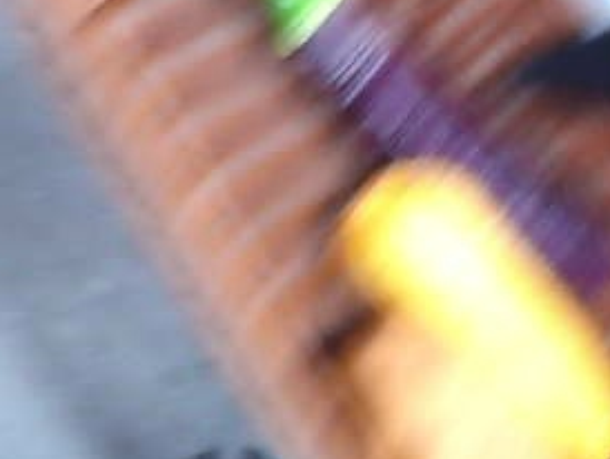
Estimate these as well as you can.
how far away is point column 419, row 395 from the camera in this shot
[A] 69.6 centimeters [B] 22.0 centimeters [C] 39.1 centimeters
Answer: C
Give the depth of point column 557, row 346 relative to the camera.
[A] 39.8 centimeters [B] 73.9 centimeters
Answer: A
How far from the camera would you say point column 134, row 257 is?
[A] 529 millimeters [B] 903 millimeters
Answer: A
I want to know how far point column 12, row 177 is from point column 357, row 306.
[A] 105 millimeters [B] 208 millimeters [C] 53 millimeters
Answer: B
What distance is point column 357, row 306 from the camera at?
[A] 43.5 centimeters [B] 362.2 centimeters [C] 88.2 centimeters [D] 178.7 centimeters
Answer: A
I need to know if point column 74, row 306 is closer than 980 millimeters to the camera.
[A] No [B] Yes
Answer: B
